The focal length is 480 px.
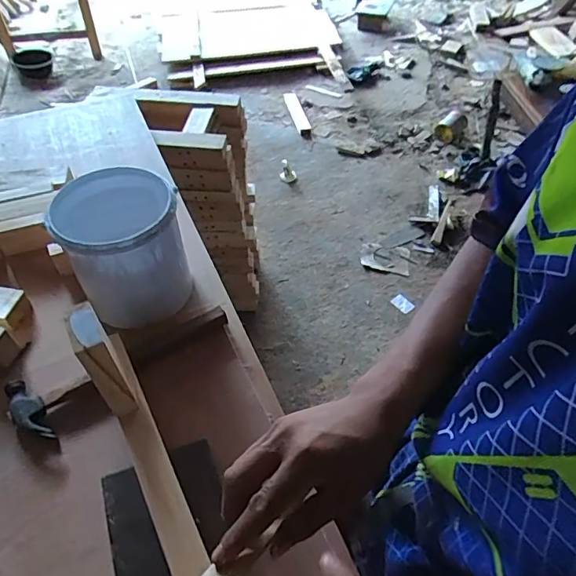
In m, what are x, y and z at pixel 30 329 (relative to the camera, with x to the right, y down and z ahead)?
(-0.423, 0.069, 0.781)

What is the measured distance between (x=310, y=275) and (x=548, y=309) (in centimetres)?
171.1

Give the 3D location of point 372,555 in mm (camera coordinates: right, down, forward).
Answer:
(92, 291, 518)

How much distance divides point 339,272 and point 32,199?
125.5cm

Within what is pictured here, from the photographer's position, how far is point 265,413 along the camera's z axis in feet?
2.257

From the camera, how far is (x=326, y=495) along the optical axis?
33.5 cm

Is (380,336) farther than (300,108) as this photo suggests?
No

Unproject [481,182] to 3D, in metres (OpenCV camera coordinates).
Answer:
(0.955, -0.521, 2.348)

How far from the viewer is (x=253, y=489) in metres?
0.329

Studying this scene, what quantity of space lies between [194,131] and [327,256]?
895mm

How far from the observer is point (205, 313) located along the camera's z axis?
76.2cm

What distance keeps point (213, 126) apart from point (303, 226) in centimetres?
85.1

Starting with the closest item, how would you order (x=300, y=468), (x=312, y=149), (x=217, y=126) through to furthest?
(x=300, y=468)
(x=217, y=126)
(x=312, y=149)

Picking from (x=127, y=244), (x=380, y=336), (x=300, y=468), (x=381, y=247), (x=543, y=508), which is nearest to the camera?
(x=543, y=508)

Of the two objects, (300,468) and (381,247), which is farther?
(381,247)

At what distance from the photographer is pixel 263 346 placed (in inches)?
67.88

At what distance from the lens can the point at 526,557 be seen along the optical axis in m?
0.239

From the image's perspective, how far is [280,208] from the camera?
2217 mm

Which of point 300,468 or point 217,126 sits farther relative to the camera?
point 217,126

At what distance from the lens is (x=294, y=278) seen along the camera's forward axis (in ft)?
6.337

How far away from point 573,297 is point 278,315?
1.612m

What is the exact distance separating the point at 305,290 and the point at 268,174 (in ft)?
2.585

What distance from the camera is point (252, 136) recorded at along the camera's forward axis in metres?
2.668
